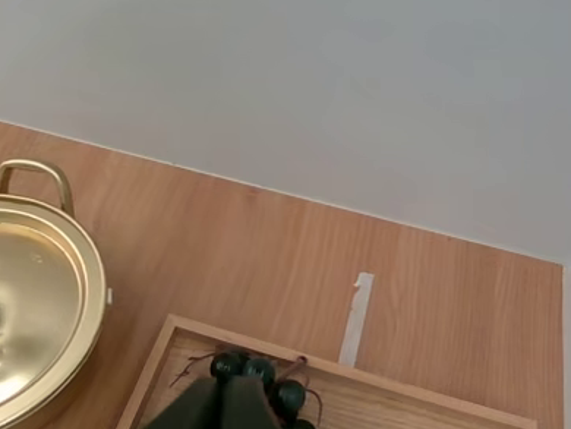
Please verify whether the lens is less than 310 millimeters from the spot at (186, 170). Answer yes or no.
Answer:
No.
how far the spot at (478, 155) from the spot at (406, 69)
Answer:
~88 millimeters.
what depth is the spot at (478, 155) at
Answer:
~408 millimeters.
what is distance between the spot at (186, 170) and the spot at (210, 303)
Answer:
~137 millimeters.
